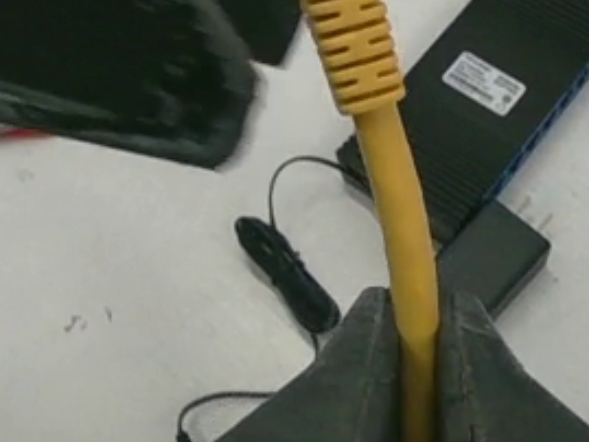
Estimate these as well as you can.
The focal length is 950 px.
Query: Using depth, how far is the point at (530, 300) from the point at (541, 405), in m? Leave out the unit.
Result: 0.328
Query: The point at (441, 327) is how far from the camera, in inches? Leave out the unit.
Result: 4.9
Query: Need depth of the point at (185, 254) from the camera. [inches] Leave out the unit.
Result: 17.6
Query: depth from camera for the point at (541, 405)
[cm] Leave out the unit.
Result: 9.4
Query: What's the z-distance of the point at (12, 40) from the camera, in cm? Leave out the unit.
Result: 10.2
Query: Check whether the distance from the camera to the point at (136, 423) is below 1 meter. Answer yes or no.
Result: yes
